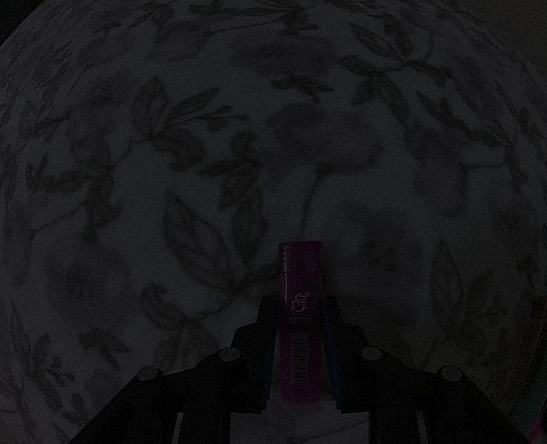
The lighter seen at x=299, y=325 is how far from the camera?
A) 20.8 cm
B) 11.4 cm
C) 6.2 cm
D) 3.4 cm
B
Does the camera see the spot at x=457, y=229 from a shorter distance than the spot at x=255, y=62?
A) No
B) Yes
B
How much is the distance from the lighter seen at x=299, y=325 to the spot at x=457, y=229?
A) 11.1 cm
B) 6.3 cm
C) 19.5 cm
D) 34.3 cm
A
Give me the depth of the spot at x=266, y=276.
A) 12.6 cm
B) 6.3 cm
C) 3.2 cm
A
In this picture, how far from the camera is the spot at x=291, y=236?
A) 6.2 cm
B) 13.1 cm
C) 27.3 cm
B
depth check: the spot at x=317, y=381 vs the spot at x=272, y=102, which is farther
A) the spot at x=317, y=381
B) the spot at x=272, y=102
B
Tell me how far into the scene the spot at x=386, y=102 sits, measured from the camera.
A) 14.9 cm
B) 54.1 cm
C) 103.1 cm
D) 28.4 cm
A
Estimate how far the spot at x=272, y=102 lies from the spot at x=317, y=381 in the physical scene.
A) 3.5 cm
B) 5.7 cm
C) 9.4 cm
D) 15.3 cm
D
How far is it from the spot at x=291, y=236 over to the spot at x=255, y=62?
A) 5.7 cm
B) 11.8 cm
B
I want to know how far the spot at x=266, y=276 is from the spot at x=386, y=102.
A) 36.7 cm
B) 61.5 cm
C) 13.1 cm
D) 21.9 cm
C
